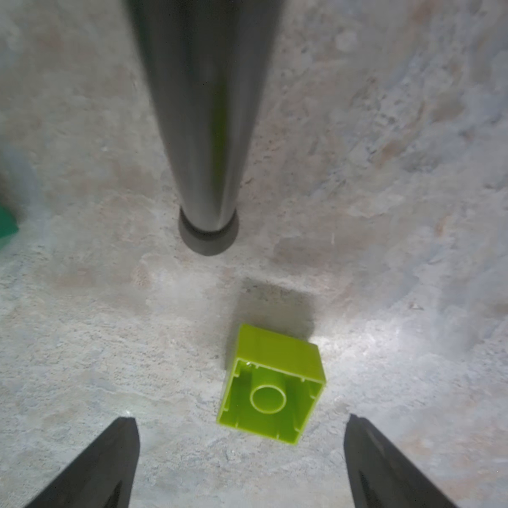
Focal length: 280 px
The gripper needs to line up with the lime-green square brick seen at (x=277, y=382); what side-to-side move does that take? It's 1.2 cm to the right.
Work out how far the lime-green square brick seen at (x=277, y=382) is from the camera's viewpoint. The depth is 10.3 cm.
